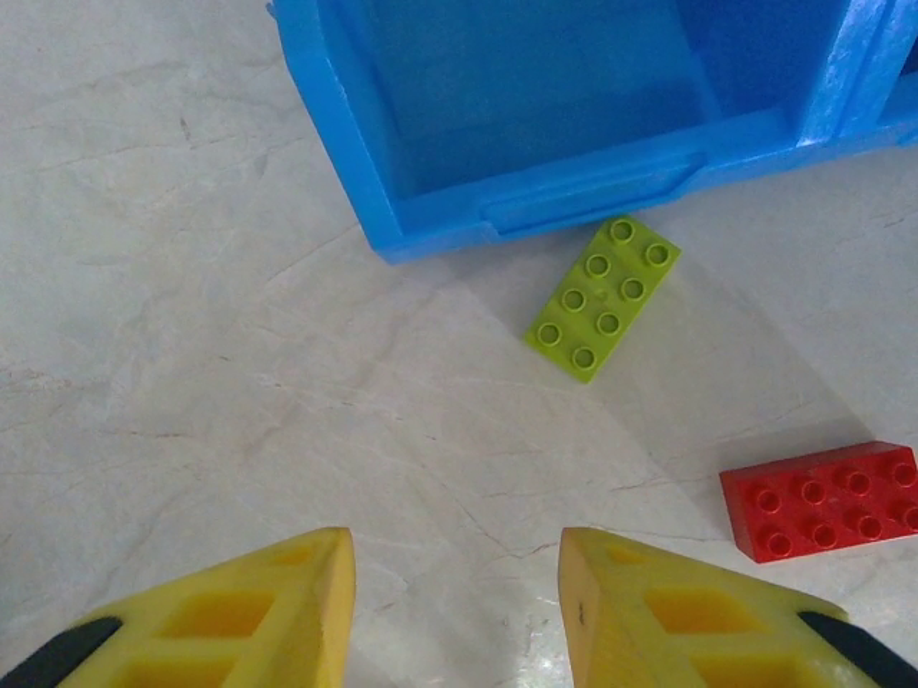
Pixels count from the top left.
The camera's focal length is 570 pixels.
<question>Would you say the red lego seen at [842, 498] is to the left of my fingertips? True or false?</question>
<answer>false</answer>
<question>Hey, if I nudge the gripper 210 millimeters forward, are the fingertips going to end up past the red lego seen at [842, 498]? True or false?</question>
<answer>true</answer>
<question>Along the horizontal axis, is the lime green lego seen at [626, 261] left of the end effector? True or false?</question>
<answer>false</answer>
